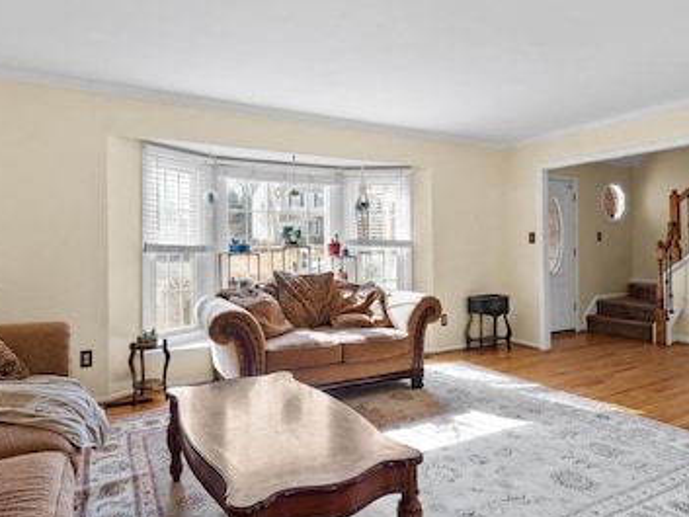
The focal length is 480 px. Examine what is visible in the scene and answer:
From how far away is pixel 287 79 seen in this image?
140 inches

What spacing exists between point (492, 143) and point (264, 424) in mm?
4783

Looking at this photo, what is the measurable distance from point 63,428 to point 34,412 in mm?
158

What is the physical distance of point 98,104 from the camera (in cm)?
359

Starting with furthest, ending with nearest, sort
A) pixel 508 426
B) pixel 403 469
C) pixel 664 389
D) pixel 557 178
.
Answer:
1. pixel 557 178
2. pixel 664 389
3. pixel 508 426
4. pixel 403 469

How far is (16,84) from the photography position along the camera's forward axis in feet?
10.8

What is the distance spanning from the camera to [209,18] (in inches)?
103

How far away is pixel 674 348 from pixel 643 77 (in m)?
3.45

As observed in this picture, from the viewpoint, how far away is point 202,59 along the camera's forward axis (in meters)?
3.15

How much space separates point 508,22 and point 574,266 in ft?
15.7

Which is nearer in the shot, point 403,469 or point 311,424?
point 403,469

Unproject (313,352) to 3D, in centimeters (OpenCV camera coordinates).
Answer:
(-24, 69, 357)

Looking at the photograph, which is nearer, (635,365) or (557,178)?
(635,365)

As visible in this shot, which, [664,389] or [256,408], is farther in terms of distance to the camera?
[664,389]

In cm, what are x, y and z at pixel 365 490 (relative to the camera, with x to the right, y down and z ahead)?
(7, 76, 160)

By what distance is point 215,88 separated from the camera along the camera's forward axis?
3.73 m

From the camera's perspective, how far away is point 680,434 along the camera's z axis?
3029 millimetres

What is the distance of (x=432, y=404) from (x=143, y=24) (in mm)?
3105

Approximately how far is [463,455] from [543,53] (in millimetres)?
2565

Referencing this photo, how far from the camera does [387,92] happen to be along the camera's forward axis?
393cm

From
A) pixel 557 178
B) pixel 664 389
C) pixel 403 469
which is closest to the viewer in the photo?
pixel 403 469

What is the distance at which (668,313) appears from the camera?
19.8 feet

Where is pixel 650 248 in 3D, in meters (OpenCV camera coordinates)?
(4.43, -0.14, 7.18)
